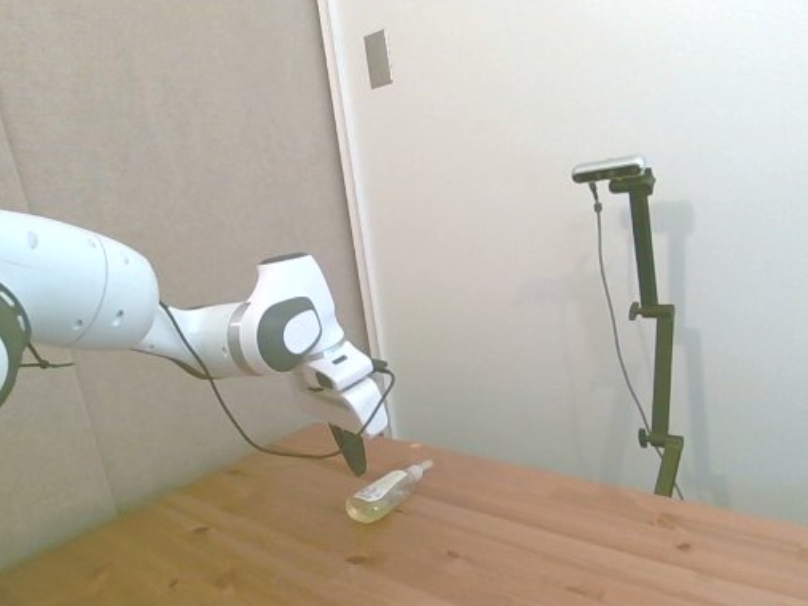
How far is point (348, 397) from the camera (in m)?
0.826
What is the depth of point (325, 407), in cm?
91.4
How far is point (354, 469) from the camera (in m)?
0.957
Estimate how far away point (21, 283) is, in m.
0.491
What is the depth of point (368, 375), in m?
0.854
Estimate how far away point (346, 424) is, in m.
0.884
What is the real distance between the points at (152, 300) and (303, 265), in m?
0.250
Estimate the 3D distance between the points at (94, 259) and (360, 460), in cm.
51.4
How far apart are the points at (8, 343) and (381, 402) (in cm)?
48.3
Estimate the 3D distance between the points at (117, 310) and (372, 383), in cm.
36.0
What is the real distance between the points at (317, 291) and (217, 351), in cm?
14.9
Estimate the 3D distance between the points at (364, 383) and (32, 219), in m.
0.435
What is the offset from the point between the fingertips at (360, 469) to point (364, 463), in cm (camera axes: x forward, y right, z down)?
-1.0, 0.6, -1.1
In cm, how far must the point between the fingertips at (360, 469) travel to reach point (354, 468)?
1.7
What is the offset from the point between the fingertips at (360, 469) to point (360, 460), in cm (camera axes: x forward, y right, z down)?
-1.6, 0.1, -1.7
